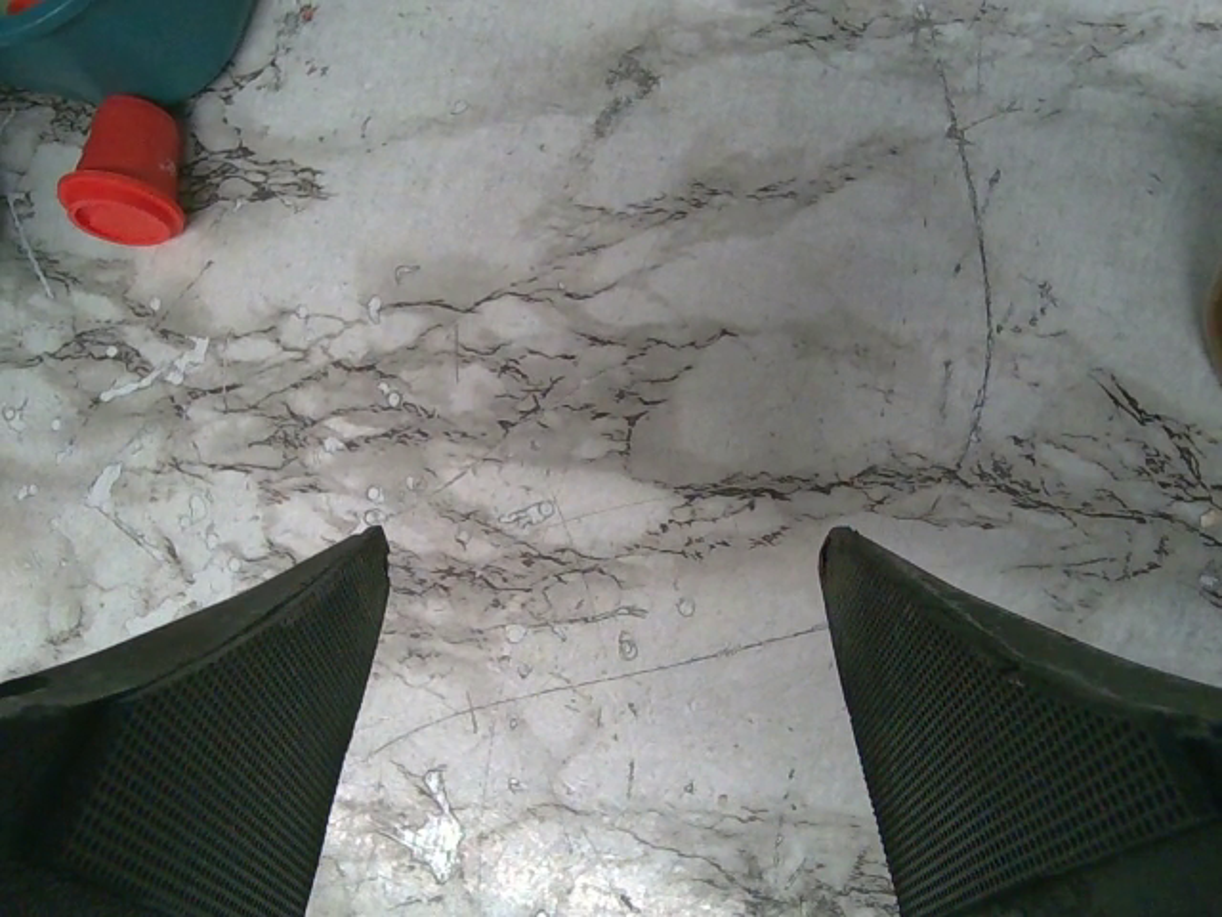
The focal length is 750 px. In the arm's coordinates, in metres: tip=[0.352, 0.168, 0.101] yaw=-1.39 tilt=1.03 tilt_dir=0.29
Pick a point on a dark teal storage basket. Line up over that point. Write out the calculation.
Dark teal storage basket: pixel (79, 48)
Where the gripper would land: (646, 559)
Offset right in the image ≈ -0.166 m
Offset up in the image ≈ 0.154 m
Image right, in the arm's axes = (cos(yaw), sin(yaw)) = (cos(-1.39), sin(-1.39)) = (0.180, -0.984)
Image up, in the arm's axes = (-sin(yaw), cos(yaw)) = (0.984, 0.180)
Move = offset right * image right + offset up * image up = -0.166 * (0.180, -0.984) + 0.154 * (0.984, 0.180) = (0.122, 0.191) m
New position = tip + move = (0.352, 0.168) + (0.122, 0.191) = (0.474, 0.359) m
Length of the move = sqrt(0.122^2 + 0.191^2) = 0.227 m
Lined up before the move (within 0.02 m)? 0.227 >= 0.02, so no
